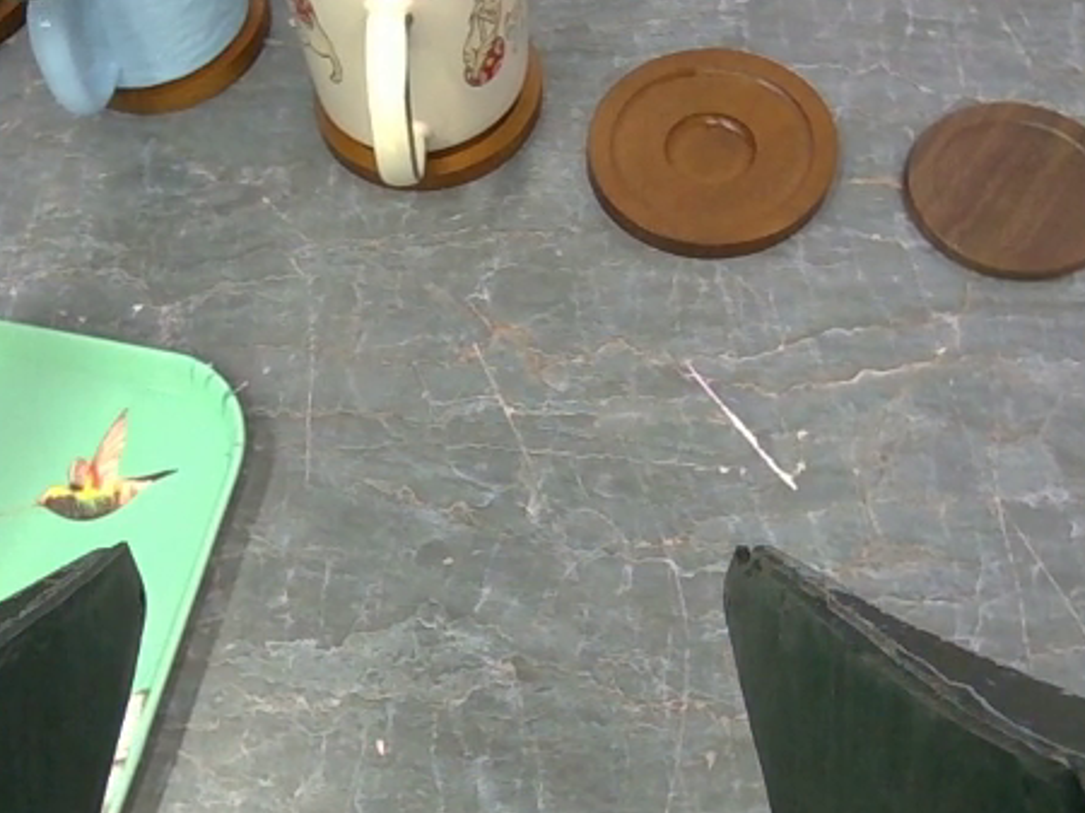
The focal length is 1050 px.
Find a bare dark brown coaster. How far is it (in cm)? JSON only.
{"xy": [712, 131], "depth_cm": 47.1}
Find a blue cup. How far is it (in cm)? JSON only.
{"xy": [143, 22], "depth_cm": 47.6}
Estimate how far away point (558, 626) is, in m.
0.394
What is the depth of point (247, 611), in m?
0.411
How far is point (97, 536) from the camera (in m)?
0.427
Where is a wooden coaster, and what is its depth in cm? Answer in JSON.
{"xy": [1011, 182], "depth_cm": 44.3}
